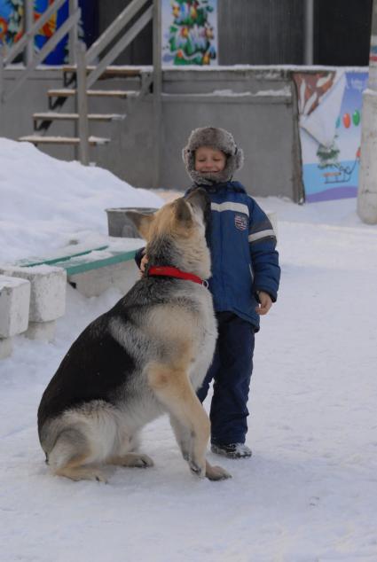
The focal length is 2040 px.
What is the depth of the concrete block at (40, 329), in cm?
1260.9
